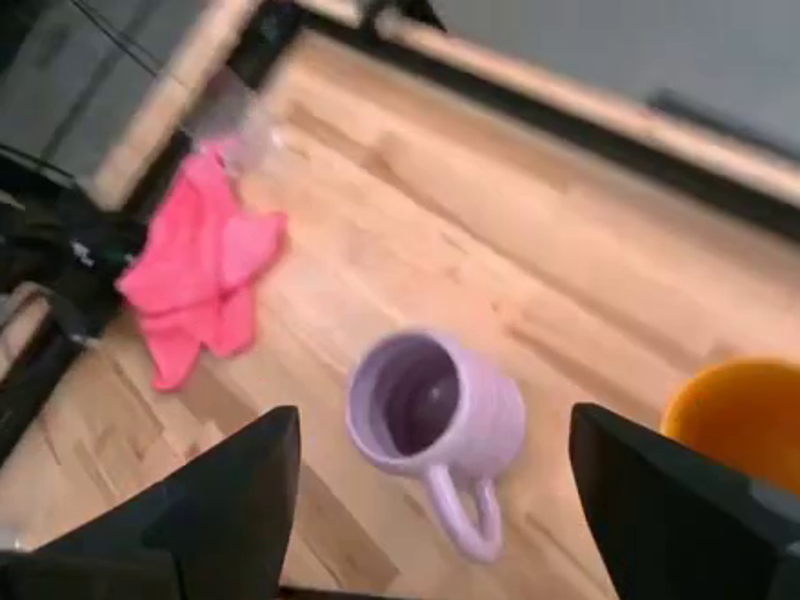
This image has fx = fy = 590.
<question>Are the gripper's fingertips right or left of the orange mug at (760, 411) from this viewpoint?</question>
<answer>left</answer>
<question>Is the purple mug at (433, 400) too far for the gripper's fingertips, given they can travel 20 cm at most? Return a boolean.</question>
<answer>true</answer>
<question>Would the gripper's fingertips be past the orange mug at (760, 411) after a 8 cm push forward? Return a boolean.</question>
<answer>false</answer>
